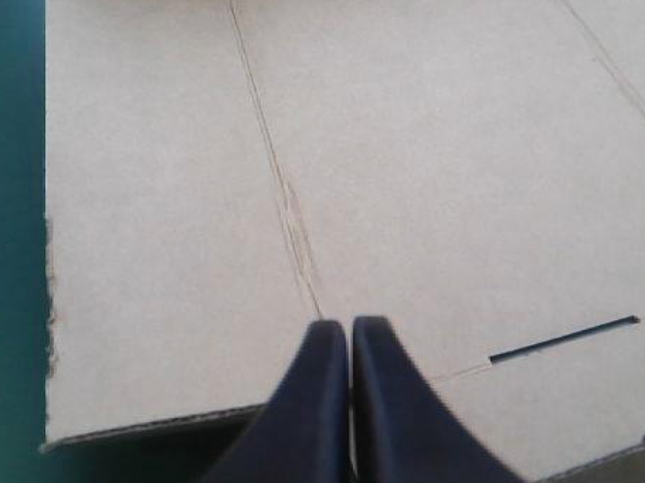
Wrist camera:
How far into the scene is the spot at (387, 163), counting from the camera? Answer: That's 294 millimeters.
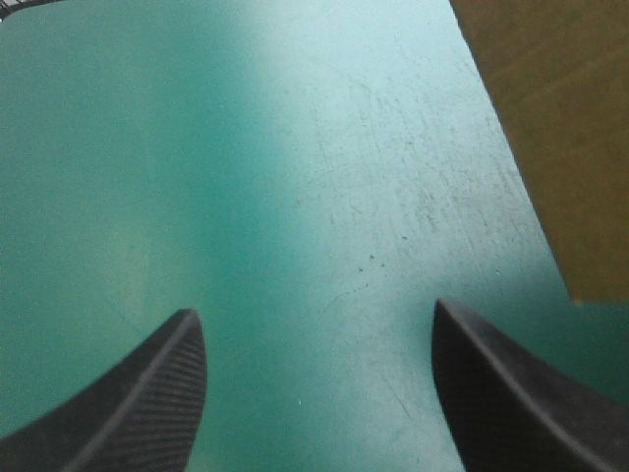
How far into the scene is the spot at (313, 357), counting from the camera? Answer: That's 308 millimeters.
